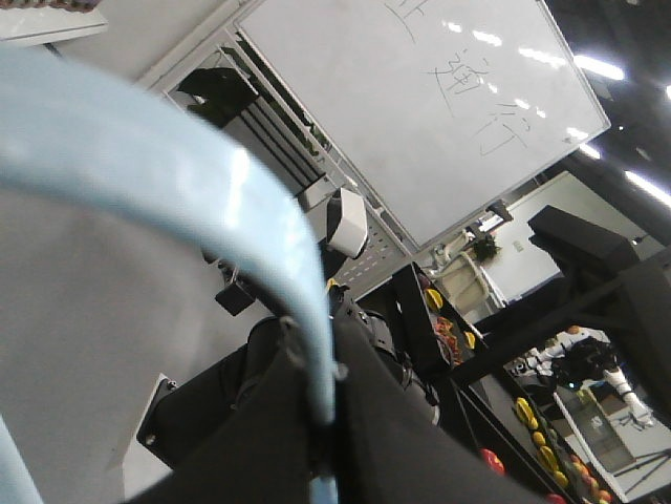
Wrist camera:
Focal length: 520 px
<question>Of the two, pixel (520, 405) and pixel (405, 286), which is closest to the camera?</question>
<answer>Pixel (405, 286).</answer>
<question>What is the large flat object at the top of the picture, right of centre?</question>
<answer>It is a whiteboard with some dark writing on it.</answer>
<question>For this image, determine the depth of pixel (377, 223). Measure in meters. Round it.</question>
<answer>2.2 metres.</answer>
<question>How far is pixel (441, 172) beyond pixel (43, 289) as seen from the camera in meters? Round it.</question>
<answer>0.6 metres.</answer>
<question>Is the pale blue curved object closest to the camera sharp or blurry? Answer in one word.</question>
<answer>Blurry</answer>
<question>With the point located at (158, 169) as zero, what's the depth of pixel (376, 279) in meters? Round it.</question>
<answer>2.3 metres.</answer>
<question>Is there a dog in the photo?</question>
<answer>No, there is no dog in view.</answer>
